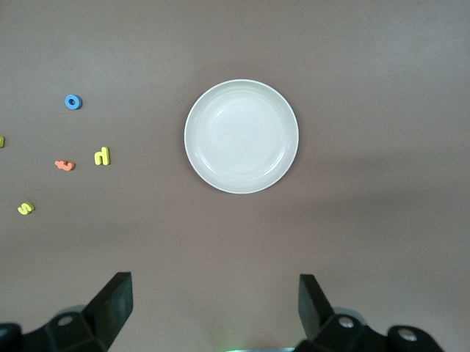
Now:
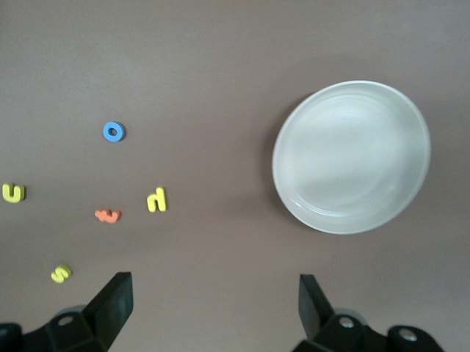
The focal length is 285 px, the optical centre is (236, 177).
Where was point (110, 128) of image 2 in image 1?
[70, 99]
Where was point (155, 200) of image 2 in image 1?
[100, 156]
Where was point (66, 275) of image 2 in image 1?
[30, 209]
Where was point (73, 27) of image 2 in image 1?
[48, 24]
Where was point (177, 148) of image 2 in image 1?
[118, 118]
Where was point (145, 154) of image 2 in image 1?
[95, 121]
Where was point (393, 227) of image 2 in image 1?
[279, 194]
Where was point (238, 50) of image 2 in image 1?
[165, 51]
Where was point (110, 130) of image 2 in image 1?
[70, 100]
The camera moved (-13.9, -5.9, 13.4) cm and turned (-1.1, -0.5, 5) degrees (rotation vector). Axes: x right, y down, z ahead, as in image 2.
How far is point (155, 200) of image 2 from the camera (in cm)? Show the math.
In image 1: (100, 156)
Lens distortion: small
Corrected for the turn = (100, 156) rotated by (1.1, 0.5, -5) degrees = (101, 162)
Parallax in x = 101 - 155 = -54 px
Pixels from centre = 101 - 236 = -135 px
Depth = (focal length · move right - pixels from centre · move ahead) / parallax = (285 · (-13.9) - (-135) · 13.4) / (-54) = (-3961.5 - (-1809)) / (-54) = -2152.5 / (-54) = 39.9 cm
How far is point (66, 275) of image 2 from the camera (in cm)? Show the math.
In image 1: (30, 209)
Lens distortion: small
Corrected for the turn = (30, 209) rotated by (1.1, 0.5, -5) degrees = (38, 221)
Parallax in y = 221 - 275 = -54 px
Pixels from centre = 221 - 177 = 44 px
Depth = (focal length · move down - pixels from centre · move ahead) / parallax = (285 · (-5.9) - 44 · 13.4) / (-54) = (-1681.5 - 589.6) / (-54) = -2271.1 / (-54) = 42.1 cm
